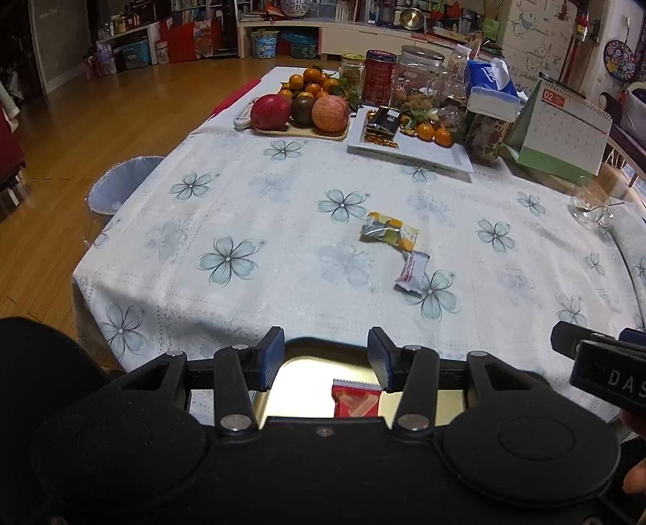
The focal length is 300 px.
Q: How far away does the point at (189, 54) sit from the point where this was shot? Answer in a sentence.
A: That's 2.080 meters.
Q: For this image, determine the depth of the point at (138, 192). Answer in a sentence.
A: I'd say 0.433 meters.
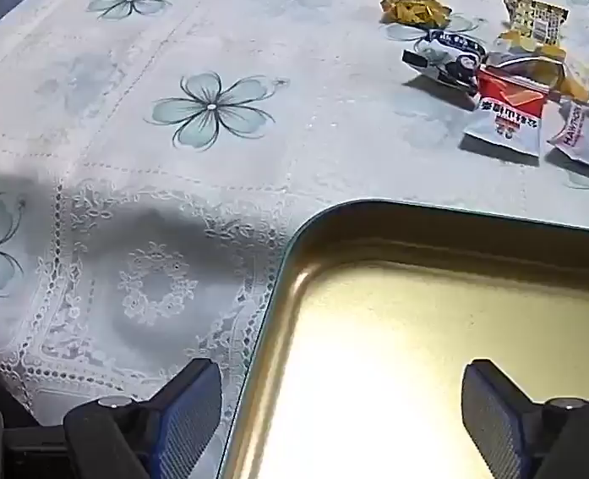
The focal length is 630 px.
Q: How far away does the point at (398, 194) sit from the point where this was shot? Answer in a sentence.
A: That's 0.326 meters.
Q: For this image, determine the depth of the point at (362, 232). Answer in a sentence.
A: I'd say 0.274 meters.
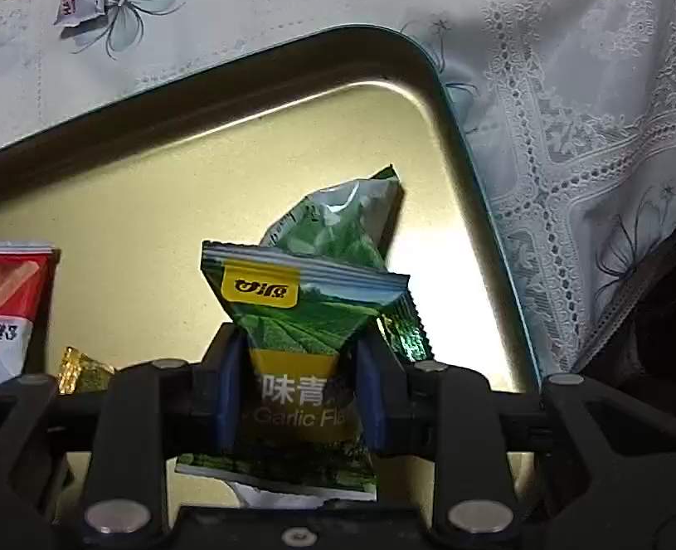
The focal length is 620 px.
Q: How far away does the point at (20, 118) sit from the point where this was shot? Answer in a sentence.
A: That's 0.312 meters.
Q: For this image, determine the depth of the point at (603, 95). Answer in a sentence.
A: I'd say 0.248 meters.
